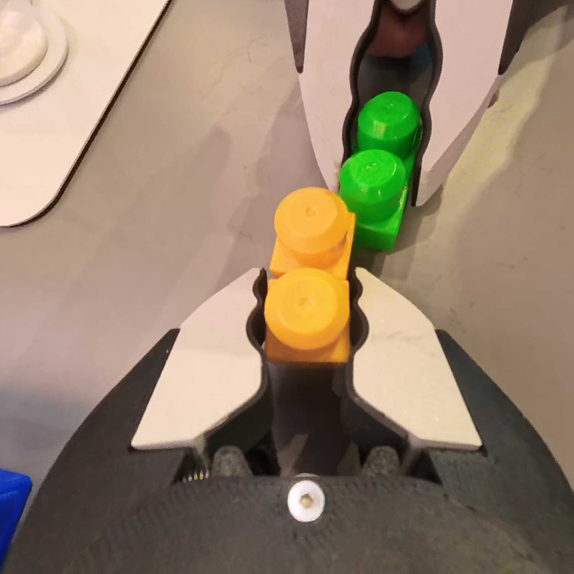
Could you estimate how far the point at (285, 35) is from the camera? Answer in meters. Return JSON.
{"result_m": 0.209}
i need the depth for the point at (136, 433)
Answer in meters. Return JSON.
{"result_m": 0.065}
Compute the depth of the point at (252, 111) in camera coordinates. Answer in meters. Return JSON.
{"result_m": 0.194}
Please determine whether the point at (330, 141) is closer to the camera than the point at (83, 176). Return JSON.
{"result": true}
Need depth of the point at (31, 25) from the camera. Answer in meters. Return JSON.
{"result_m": 0.219}
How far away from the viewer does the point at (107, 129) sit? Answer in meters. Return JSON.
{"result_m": 0.202}
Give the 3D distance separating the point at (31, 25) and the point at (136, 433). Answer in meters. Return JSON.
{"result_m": 0.293}
